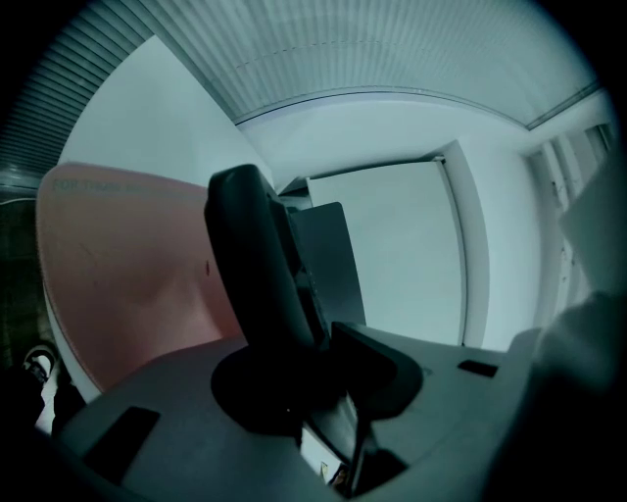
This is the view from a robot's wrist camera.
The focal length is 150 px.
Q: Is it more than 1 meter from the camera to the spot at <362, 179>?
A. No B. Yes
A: A. No
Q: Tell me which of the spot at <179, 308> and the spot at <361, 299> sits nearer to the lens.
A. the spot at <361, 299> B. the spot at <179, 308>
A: B. the spot at <179, 308>
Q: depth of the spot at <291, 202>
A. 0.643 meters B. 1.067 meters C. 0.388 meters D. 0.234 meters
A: B. 1.067 meters
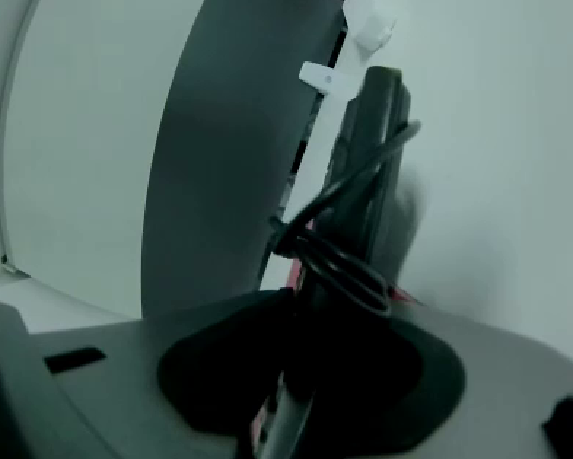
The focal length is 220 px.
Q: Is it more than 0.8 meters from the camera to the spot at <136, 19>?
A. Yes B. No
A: B. No
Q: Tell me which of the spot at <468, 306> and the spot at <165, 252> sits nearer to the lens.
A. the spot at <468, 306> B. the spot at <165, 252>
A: A. the spot at <468, 306>
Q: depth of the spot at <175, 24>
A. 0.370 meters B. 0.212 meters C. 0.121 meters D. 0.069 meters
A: A. 0.370 meters
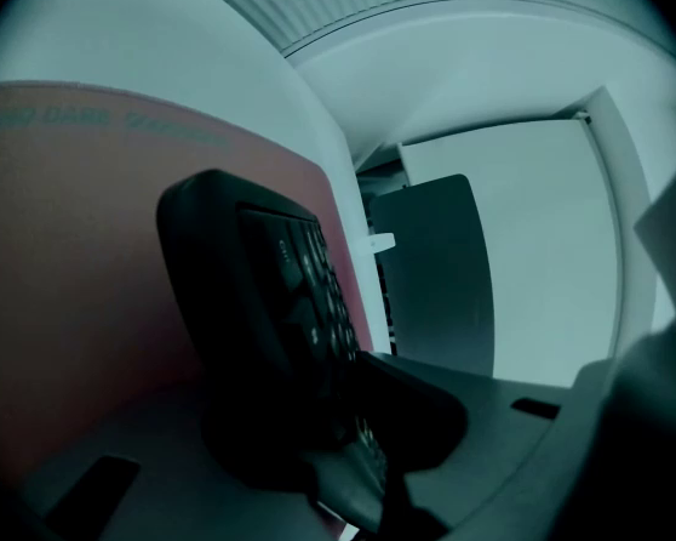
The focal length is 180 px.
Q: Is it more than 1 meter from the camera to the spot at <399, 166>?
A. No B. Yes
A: A. No
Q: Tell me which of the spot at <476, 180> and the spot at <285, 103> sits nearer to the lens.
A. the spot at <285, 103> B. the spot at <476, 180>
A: A. the spot at <285, 103>
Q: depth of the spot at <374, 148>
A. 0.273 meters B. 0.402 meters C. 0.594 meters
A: C. 0.594 meters
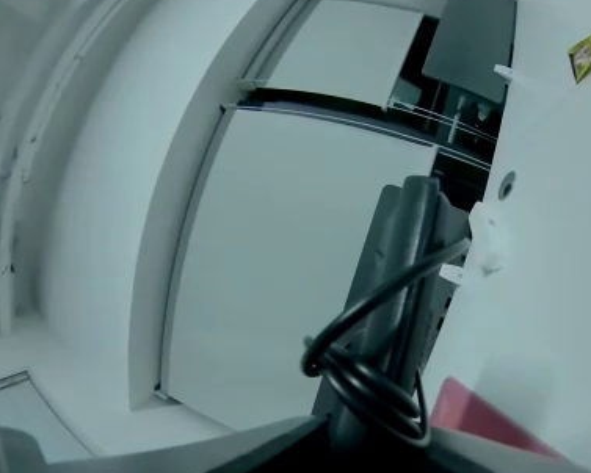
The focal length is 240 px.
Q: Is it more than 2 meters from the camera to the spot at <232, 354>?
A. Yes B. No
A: B. No
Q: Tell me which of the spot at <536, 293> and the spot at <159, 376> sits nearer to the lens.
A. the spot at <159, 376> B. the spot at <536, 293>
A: B. the spot at <536, 293>
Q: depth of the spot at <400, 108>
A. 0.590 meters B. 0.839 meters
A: B. 0.839 meters
